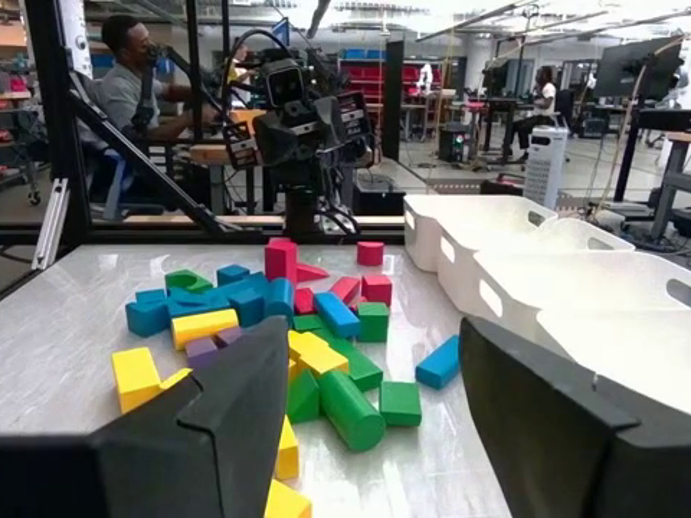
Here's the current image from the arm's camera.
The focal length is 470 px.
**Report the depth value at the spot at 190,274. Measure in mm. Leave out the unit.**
546

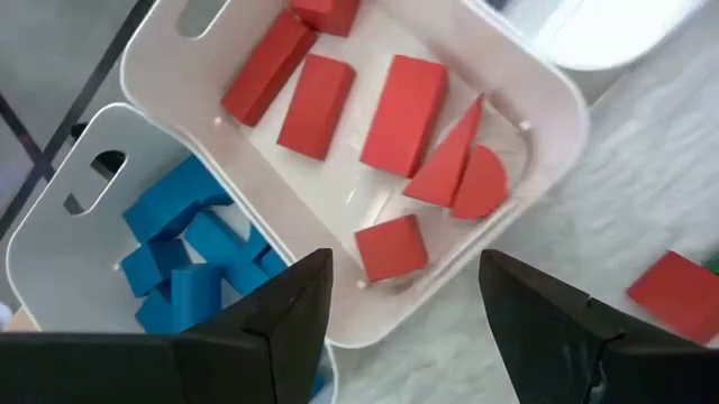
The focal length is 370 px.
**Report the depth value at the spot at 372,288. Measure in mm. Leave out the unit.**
214

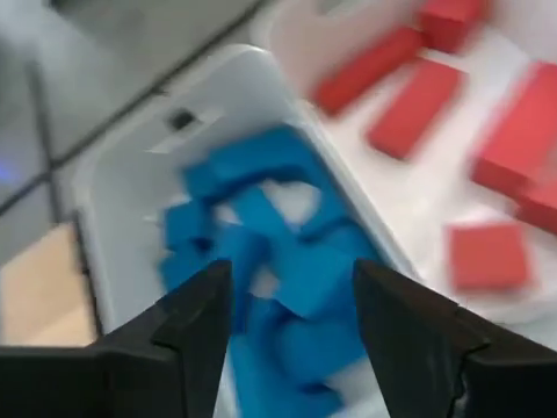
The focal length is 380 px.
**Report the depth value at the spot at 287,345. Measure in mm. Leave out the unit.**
197

